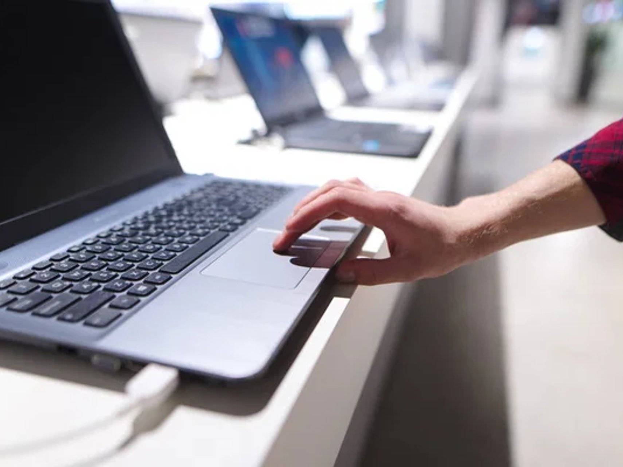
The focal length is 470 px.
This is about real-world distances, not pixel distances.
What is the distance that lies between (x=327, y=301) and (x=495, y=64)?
5.16 meters

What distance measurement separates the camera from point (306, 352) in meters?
0.33

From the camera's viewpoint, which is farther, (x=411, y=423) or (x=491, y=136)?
(x=491, y=136)

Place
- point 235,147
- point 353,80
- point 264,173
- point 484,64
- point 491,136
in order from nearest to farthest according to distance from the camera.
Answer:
point 264,173 < point 235,147 < point 353,80 < point 491,136 < point 484,64

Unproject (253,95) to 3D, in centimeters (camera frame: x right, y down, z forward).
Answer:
(-13, -30, 103)

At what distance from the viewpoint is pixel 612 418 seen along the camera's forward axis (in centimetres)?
103

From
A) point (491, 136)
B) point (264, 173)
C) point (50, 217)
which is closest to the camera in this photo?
point (50, 217)

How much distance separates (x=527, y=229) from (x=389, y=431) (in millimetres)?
631

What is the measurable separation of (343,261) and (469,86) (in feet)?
5.50

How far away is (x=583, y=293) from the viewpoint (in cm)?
153

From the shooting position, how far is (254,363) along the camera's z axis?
0.29 meters

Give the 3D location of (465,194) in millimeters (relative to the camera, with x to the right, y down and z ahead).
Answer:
(755, -193, 2304)

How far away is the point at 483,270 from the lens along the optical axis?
5.68 ft

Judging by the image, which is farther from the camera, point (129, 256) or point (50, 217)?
point (50, 217)

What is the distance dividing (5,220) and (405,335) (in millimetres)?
1098

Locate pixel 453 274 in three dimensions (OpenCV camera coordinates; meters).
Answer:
(0.52, 0.15, 1.71)

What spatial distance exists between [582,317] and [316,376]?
4.43ft

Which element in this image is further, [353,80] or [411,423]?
[353,80]

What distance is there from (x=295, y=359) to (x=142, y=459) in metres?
0.11

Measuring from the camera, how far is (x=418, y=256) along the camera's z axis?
0.47m

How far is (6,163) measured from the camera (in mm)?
481

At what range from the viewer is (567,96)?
545cm

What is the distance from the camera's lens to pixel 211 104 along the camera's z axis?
4.87ft
